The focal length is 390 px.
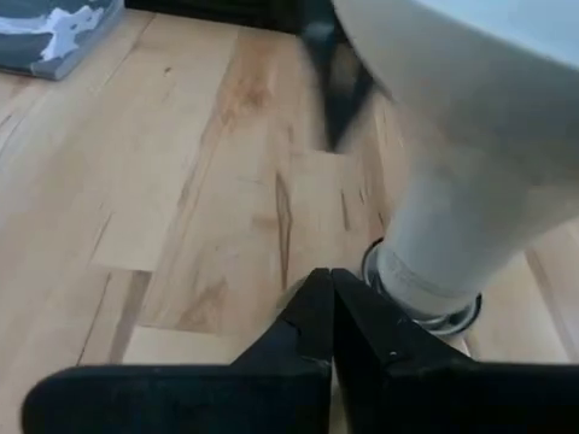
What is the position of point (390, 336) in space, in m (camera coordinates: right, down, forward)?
(0.017, 0.021, 0.066)

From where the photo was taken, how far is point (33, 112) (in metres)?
0.279

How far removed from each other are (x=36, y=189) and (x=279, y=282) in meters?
0.154

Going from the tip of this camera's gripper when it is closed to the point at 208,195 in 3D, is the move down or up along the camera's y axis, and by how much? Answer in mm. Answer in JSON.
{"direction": "up", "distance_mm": 33}

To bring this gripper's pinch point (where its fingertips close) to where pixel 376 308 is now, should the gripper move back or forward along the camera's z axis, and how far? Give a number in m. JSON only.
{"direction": "back", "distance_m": 0.031}

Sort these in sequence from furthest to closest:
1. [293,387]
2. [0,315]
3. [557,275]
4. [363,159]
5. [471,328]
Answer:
[363,159]
[557,275]
[471,328]
[0,315]
[293,387]

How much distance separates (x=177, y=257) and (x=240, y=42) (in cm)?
26.1

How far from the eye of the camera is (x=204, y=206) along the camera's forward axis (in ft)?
0.787

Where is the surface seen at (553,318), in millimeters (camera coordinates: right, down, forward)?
(149, 58, 215)

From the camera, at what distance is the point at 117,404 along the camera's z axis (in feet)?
0.117

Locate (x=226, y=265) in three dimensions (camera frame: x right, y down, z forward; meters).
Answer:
(-0.034, 0.027, 0.214)

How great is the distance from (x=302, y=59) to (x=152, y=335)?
296 mm

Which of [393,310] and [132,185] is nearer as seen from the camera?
[393,310]

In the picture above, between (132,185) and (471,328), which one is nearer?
(471,328)

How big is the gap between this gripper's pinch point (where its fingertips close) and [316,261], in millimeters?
114

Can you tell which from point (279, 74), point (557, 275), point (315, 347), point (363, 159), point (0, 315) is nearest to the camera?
point (315, 347)

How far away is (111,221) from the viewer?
0.736 ft

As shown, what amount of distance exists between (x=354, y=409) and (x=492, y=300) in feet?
0.562

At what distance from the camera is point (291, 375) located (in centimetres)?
3.5

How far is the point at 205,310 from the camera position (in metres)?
0.194

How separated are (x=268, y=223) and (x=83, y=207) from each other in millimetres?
107

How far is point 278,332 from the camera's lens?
0.068 meters

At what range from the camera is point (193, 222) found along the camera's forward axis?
231 millimetres

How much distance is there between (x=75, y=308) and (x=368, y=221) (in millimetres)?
169

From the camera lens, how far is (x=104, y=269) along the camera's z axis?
0.203m

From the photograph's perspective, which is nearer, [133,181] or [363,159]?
[133,181]

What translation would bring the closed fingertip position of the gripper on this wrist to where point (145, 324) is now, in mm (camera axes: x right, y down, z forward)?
(-81, 31, 77)
